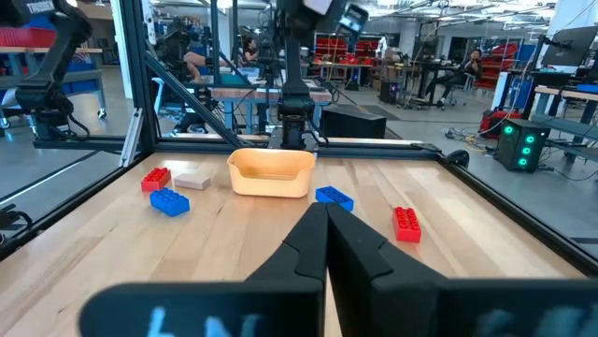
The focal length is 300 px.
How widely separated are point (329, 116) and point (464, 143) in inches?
82.97

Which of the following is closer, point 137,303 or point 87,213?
point 137,303

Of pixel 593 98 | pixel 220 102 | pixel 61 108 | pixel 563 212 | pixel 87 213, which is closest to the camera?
pixel 87 213

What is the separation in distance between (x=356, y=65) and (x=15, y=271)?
5.23m

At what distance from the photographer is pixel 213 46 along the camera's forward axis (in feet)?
6.38

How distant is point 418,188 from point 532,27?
530.4 cm

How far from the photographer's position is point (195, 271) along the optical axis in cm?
35.1

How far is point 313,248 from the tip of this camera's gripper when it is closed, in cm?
3.9

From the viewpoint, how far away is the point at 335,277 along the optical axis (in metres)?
0.09

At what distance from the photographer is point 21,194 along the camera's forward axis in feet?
7.19

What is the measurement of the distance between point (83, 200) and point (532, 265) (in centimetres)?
66.8

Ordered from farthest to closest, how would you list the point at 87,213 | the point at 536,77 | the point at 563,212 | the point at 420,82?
1. the point at 420,82
2. the point at 536,77
3. the point at 563,212
4. the point at 87,213

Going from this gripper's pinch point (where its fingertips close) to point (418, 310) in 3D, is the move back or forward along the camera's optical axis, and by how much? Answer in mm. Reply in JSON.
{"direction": "back", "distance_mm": 67}

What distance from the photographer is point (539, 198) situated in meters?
2.58

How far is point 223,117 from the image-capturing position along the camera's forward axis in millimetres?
2100

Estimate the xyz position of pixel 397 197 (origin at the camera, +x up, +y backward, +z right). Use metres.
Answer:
(-0.058, -0.553, 0.184)

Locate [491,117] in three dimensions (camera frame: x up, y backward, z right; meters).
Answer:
(0.658, -4.031, 2.606)

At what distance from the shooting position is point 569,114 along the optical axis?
3527 mm

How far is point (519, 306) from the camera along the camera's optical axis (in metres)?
0.03

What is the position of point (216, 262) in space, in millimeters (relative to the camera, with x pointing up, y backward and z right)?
(-117, -366, -98)

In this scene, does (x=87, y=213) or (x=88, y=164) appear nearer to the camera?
(x=87, y=213)

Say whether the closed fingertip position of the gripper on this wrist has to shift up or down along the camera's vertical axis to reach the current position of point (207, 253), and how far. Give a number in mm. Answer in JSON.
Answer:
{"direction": "down", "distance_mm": 92}

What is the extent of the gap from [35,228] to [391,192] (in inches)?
22.13

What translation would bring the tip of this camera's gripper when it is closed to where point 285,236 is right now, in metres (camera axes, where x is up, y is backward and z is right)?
(-0.080, -0.316, -0.027)

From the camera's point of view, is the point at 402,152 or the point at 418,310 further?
the point at 402,152

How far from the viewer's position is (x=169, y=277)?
0.34 m

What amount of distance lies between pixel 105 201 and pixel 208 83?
1.68m
